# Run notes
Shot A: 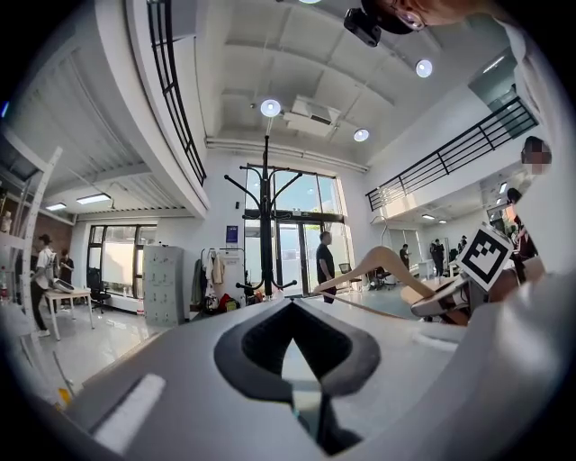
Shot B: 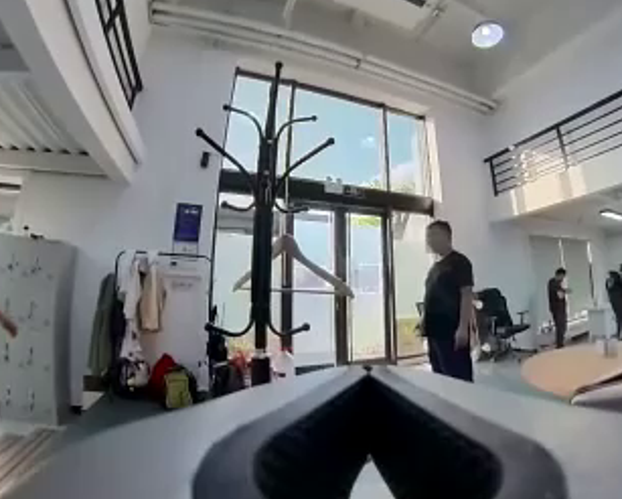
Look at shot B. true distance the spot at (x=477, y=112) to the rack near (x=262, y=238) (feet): 20
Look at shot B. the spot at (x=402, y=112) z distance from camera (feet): 16
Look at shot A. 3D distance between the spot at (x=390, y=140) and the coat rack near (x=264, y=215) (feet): 19
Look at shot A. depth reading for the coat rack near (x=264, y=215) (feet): 2
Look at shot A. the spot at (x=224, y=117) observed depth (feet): 11
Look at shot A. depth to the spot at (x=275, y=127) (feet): 13
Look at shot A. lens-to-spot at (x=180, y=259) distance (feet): 9
